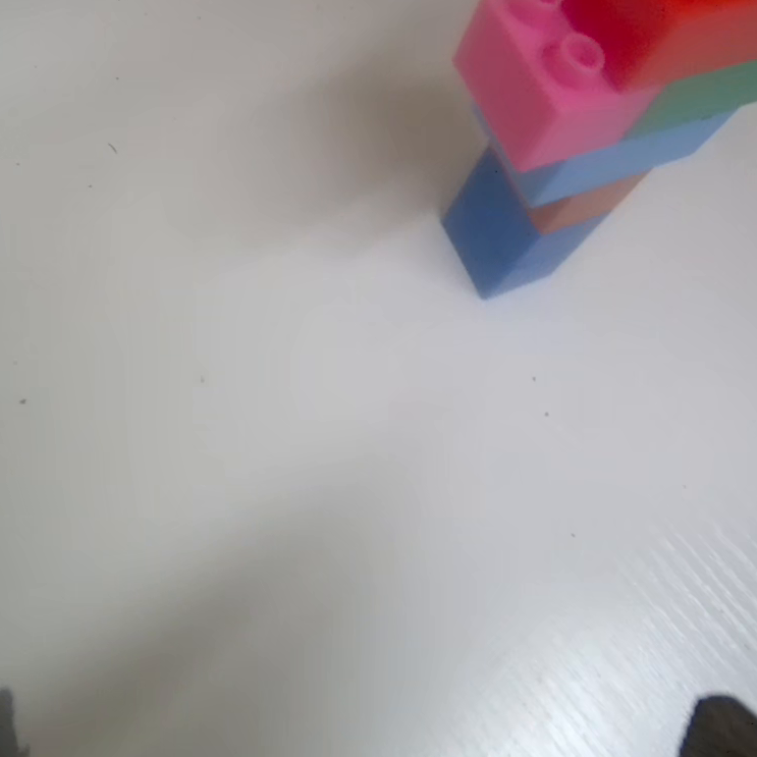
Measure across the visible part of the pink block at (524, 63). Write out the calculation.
Physical size ≈ 4.2 cm
Edges: (474, 12), (605, 146)
Apparent size = sqrt((605 - 474)^2 + (146 - 12)^2) = 187 px
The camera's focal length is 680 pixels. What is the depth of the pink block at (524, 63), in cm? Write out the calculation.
Depth = focal length * physical size / apparent size = 680 * 4.2 / 187 = 15.3 cm
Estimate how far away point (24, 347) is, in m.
0.181
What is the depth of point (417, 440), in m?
0.199
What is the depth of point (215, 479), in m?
0.180
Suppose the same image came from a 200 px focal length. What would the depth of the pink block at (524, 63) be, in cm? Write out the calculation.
Depth = focal length * physical size / apparent size = 200 * 4.2 / 187 = 4.5 cm
